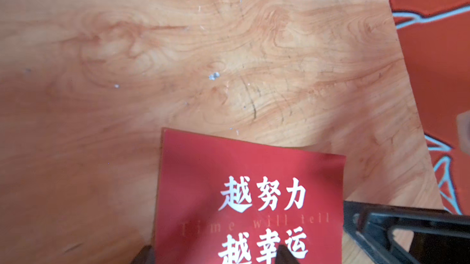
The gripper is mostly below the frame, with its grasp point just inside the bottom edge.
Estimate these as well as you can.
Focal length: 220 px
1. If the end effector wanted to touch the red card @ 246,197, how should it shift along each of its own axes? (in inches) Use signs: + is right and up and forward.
[0.8, 0.1, 1.3]
